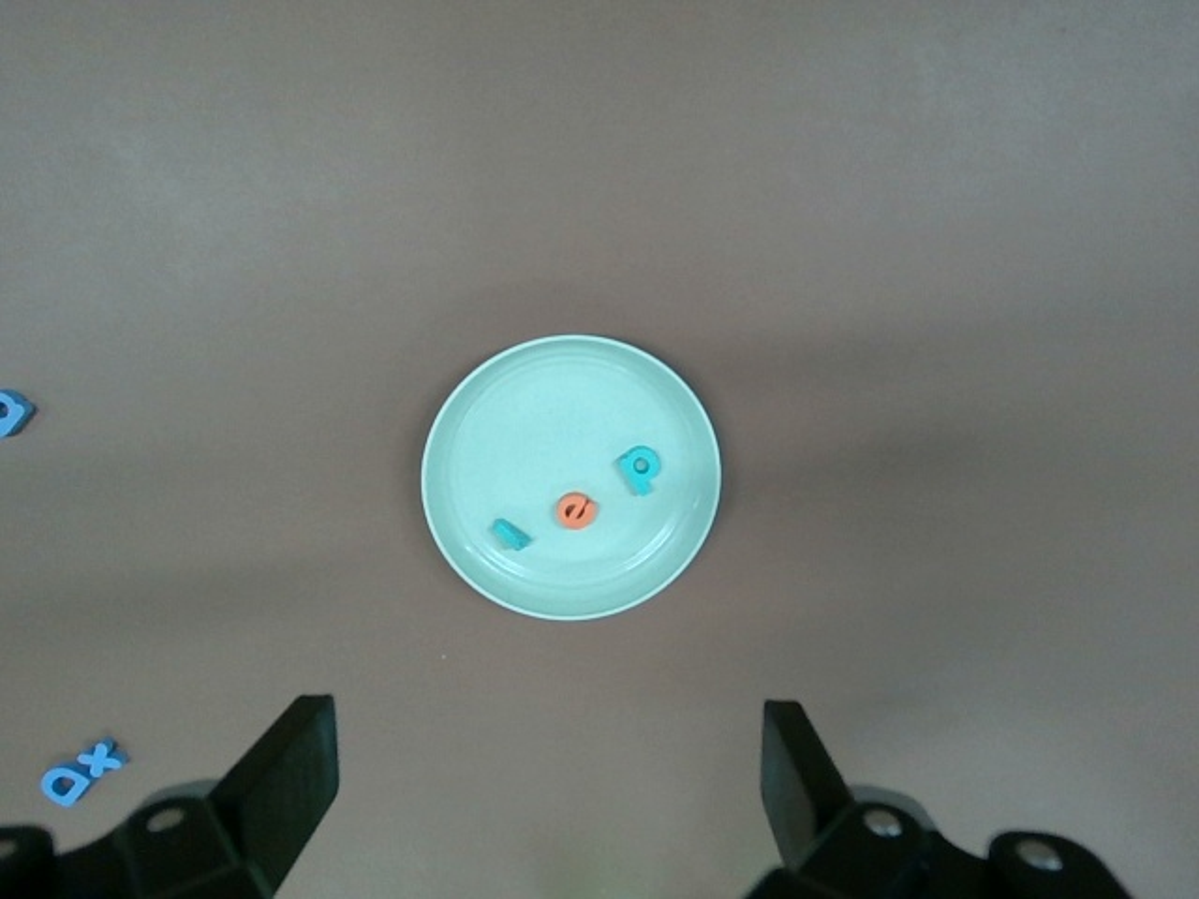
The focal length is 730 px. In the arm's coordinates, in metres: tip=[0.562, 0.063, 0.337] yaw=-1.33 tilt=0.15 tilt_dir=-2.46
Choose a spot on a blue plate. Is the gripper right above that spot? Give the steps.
Blue plate: at (572, 463)
Spot straight below the gripper: (550, 417)
Gap right in the image ~ 0.014 m
Gap up in the image ~ -0.032 m
Image right, in the arm's axes = (cos(yaw), sin(yaw)) = (cos(-1.33), sin(-1.33)) = (0.238, -0.971)
Image up, in the arm's axes = (-sin(yaw), cos(yaw)) = (0.971, 0.238)
Move = gap right * image right + gap up * image up = 0.014 * (0.238, -0.971) + (-0.032) * (0.971, 0.238) = (-0.028, -0.021) m
New position = tip + move = (0.562, 0.063) + (-0.028, -0.021) = (0.534, 0.042) m
Length of the move = sqrt((-0.028)**2 + (-0.021)**2) = 0.035 m
Lined up (within 0.02 m)? 0.035 >= 0.02, so no
